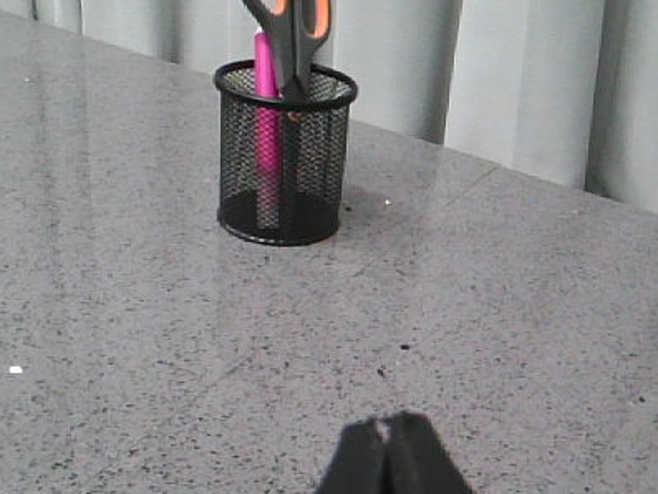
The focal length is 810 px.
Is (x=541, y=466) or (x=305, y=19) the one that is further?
(x=305, y=19)

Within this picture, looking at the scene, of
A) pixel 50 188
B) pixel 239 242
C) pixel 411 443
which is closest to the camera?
pixel 411 443

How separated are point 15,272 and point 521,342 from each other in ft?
0.929

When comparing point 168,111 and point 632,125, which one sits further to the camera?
point 168,111

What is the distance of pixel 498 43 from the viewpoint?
65.9 centimetres

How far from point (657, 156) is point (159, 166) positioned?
0.401 metres

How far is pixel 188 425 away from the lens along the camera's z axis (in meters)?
0.365

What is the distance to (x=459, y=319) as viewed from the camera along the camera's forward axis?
0.463 metres

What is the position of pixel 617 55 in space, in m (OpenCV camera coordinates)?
(0.233, -0.155, 0.645)

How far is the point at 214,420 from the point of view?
36.9 centimetres

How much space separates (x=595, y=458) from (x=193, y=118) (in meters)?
0.466

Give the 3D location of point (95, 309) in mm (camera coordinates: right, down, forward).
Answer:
(-123, 33, 441)

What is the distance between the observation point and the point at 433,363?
42.2 centimetres

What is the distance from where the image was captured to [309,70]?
53.2 cm

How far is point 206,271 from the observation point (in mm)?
486

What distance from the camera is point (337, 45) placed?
2.418 feet

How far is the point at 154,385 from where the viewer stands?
0.387 m

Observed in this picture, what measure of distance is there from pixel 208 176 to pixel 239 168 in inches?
3.88

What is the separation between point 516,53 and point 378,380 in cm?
35.6

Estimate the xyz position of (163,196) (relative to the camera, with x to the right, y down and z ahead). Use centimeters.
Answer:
(-11.3, -3.5, 57.0)

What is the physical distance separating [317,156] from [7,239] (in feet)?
0.619

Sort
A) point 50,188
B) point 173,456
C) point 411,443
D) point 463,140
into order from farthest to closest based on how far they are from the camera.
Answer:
point 463,140 > point 50,188 > point 173,456 > point 411,443

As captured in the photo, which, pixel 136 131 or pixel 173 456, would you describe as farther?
pixel 136 131
